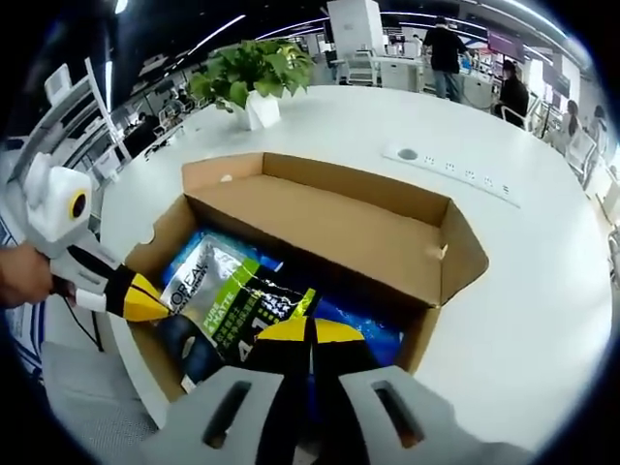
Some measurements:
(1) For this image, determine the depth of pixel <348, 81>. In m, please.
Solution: It's 2.535m away.
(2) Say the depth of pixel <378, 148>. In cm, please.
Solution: Roughly 37.0cm.
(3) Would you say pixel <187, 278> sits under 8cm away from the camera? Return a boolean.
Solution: False
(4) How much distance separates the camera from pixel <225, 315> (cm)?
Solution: 13.7cm or so.
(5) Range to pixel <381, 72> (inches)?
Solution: Close to 83.1in.
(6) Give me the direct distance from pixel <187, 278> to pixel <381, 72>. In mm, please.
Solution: My estimate is 3171mm.
